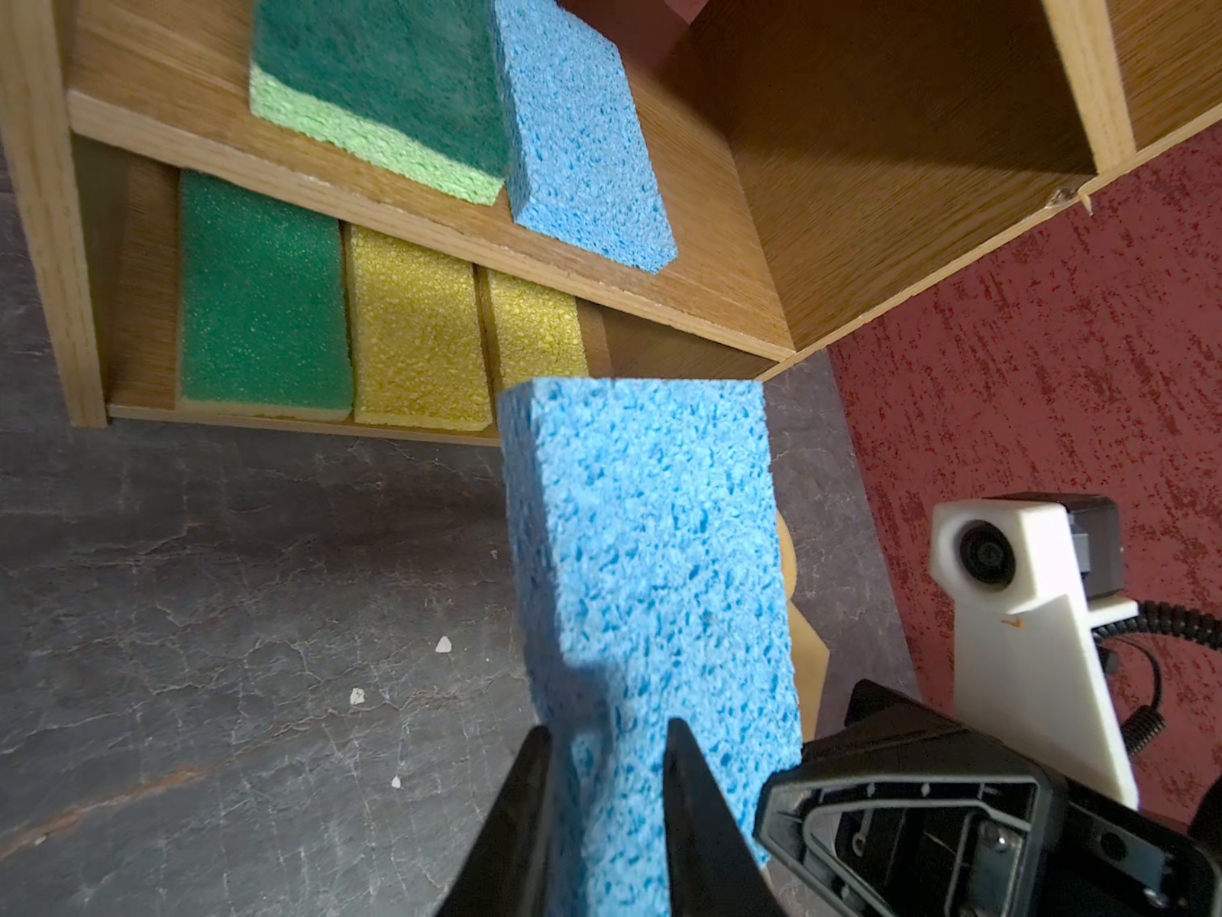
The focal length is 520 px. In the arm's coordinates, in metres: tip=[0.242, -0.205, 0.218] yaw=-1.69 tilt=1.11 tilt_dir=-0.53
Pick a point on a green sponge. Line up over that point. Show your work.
Green sponge: pixel (262, 302)
Spot straight below the gripper: (578, 755)
Offset right in the image ≈ -0.078 m
Offset up in the image ≈ 0.183 m
Image right, in the arm's axes = (cos(yaw), sin(yaw)) = (cos(-1.69), sin(-1.69)) = (-0.119, -0.993)
Image up, in the arm's axes = (-sin(yaw), cos(yaw)) = (0.993, -0.119)
Move = offset right * image right + offset up * image up = -0.078 * (-0.119, -0.993) + 0.183 * (0.993, -0.119) = (0.191, 0.056) m
New position = tip + move = (0.242, -0.205) + (0.191, 0.056) = (0.433, -0.149) m
Distance to move = sqrt(0.191^2 + 0.056^2) = 0.199 m
Lined up already (within 0.02 m)? 0.199 >= 0.02, so no
